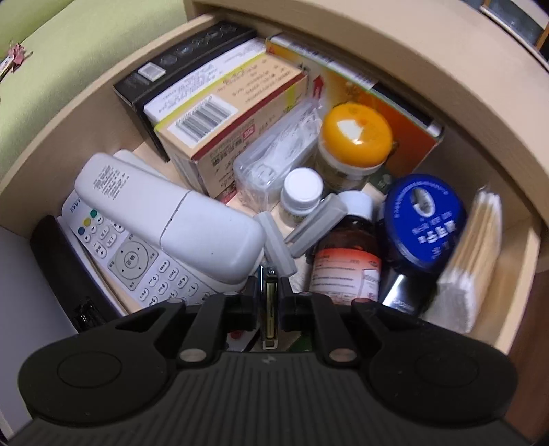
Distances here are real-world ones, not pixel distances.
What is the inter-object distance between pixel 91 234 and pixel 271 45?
20.6 cm

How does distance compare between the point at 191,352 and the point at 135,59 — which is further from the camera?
the point at 135,59

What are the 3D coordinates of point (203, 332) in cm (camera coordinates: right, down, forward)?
(-2.0, 3.2, 6.7)

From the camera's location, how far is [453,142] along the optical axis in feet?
0.450

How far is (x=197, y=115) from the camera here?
0.144m

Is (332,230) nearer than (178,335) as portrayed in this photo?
No

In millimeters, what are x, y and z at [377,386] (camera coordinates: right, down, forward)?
(22, 35, 43)

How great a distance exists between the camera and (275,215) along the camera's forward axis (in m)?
0.193

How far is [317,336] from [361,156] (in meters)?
0.109

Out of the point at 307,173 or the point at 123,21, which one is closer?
the point at 307,173

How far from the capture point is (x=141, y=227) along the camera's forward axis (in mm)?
162

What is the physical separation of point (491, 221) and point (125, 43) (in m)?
0.455

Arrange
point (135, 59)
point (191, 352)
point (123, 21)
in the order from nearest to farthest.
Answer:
point (191, 352) → point (135, 59) → point (123, 21)

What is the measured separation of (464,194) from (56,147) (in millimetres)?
314

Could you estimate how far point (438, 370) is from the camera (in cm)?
4.4

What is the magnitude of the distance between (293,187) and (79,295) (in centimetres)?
17.8

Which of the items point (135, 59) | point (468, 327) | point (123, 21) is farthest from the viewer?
point (123, 21)

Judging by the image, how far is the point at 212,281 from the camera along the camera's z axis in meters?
0.168

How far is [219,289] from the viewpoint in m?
0.167

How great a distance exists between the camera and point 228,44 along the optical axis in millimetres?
169

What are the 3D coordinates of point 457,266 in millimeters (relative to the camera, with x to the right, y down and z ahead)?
(95, 24, 107)

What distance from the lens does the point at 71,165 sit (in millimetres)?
167

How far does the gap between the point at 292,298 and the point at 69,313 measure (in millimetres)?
175
